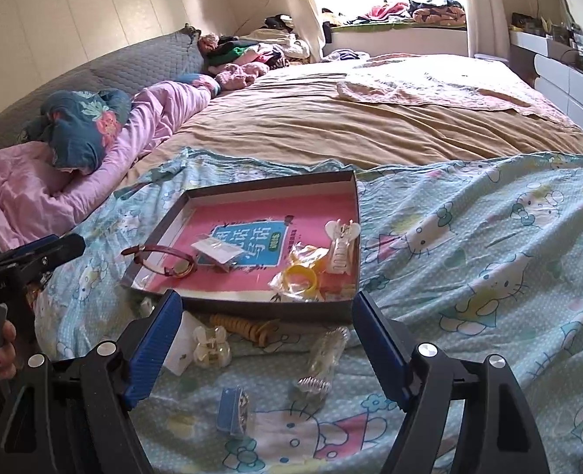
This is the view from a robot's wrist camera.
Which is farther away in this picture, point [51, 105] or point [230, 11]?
Point [230, 11] sits farther back.
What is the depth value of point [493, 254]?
24.7 cm or so.
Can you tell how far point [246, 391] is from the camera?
I'd say 21.7 cm.
